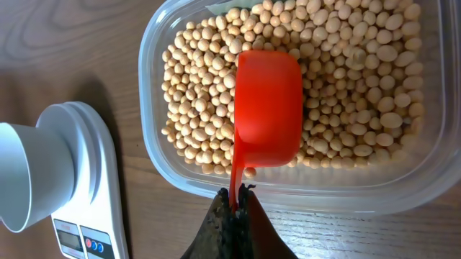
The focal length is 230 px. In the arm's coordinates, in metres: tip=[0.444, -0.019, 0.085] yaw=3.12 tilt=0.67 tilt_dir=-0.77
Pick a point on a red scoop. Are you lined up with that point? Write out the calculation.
Red scoop: at (268, 108)
Spot straight below the gripper: (290, 175)
Error right in the picture: about 0.011 m (as if seen from straight overhead; perspective puts the point's pixel left of the landing spot)
Error up in the picture: about 0.044 m
Picture right, in the arm's axes = (cos(yaw), sin(yaw)) = (cos(3.12), sin(3.12)) = (-1.000, 0.022)
Picture up, in the arm's axes = (-sin(yaw), cos(yaw)) = (-0.022, -1.000)
Move = error right * picture right + error up * picture up = 0.011 * (-1.000, 0.022) + 0.044 * (-0.022, -1.000) = (-0.012, -0.044) m
Target = tip + move = (0.444, -0.019) + (-0.012, -0.044) = (0.432, -0.063) m
Length of the move = sqrt((-0.012)^2 + (-0.044)^2) = 0.046 m
Lined up (within 0.02 m)? 0.046 >= 0.02, so no
